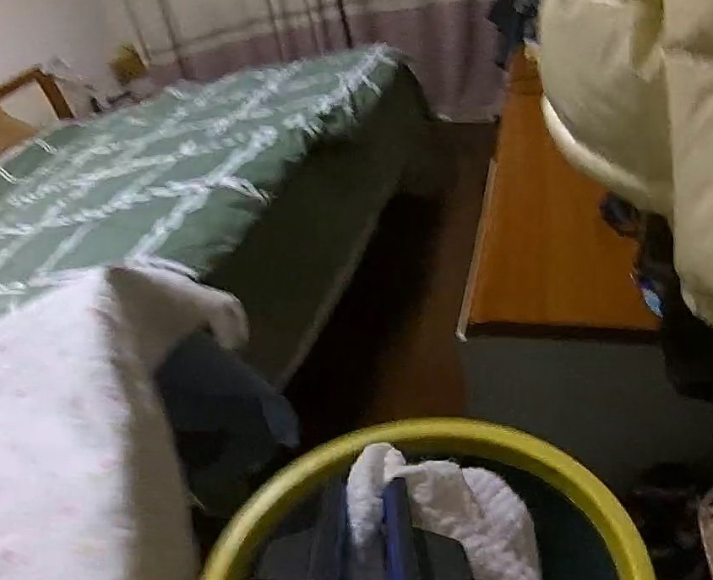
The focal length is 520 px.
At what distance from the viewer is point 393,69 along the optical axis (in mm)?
1790

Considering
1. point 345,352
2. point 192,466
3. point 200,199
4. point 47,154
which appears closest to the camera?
point 192,466

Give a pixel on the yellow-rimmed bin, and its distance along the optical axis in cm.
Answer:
[639,558], 19.7 cm

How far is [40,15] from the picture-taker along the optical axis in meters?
2.454

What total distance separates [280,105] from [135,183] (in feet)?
1.614

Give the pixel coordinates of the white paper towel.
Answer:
[478,524]

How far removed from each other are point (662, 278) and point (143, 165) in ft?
4.390

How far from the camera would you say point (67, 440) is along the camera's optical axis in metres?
0.279

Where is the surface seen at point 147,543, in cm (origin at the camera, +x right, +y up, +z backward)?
(-11.4, -13.2, -23.8)

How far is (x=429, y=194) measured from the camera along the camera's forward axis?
217.5 cm

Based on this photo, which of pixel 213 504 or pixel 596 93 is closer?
pixel 596 93

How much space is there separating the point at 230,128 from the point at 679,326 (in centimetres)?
131.8

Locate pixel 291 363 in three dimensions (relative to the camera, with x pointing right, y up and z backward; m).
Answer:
(-0.138, -0.156, -1.093)

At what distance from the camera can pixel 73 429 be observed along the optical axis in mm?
285

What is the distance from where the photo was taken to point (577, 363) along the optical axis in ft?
1.727

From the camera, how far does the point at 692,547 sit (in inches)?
19.51

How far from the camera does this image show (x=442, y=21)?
2.459 metres

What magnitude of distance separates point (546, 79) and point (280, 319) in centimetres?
81.0

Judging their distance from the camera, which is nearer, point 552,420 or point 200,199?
point 552,420
